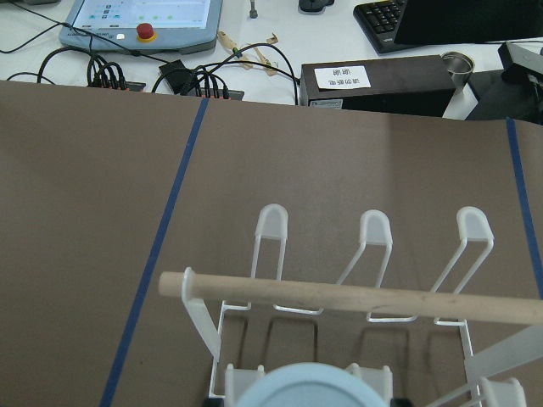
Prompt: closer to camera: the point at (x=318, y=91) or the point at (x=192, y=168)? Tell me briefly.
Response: The closer one is the point at (x=192, y=168).

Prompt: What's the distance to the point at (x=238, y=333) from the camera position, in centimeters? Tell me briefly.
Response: The camera is 36.6 cm from the point at (x=238, y=333).

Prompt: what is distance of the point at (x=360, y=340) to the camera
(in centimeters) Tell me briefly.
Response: It's 36.4 cm away.

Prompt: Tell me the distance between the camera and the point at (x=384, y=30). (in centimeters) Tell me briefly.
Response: Roughly 75.2 cm.

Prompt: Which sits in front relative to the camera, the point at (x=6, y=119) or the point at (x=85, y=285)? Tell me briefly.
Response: The point at (x=85, y=285), I think.

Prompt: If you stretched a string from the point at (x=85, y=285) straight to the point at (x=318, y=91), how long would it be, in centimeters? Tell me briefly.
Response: That's roughly 40.9 cm.

